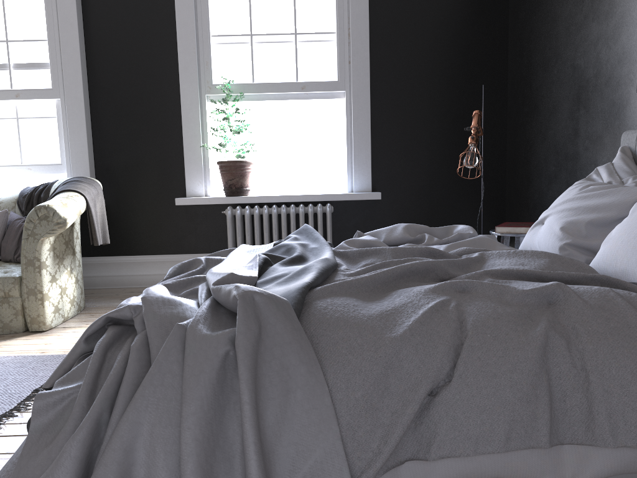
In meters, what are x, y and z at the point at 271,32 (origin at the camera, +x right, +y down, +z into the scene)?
(-0.45, -2.11, 5.33)

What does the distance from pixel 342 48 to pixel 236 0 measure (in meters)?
1.12

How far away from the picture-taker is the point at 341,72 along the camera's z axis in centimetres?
537

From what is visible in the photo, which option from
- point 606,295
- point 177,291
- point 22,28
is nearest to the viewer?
point 606,295

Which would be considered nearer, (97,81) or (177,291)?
(177,291)

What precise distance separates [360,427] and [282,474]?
24 centimetres

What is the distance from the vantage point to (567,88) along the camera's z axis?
4.24m

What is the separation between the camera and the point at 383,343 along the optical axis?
5.21 feet

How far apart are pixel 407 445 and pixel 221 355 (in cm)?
58

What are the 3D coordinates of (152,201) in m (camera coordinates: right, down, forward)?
(-1.69, -0.50, 5.61)

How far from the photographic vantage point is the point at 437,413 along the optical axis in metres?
1.52

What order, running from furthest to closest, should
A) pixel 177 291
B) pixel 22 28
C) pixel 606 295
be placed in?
pixel 22 28, pixel 177 291, pixel 606 295

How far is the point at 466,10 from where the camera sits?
5410 mm

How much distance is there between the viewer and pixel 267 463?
4.64ft

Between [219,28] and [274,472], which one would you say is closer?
[274,472]

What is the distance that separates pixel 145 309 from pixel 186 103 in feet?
13.5

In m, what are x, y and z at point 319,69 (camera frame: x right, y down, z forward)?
(0.01, -1.76, 5.38)

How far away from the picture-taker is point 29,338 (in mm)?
3898

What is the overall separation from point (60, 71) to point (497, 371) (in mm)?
5243

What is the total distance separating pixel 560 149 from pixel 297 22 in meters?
2.71

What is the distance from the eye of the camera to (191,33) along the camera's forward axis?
17.3ft

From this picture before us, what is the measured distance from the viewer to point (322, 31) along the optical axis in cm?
534

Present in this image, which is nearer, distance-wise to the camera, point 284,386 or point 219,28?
point 284,386
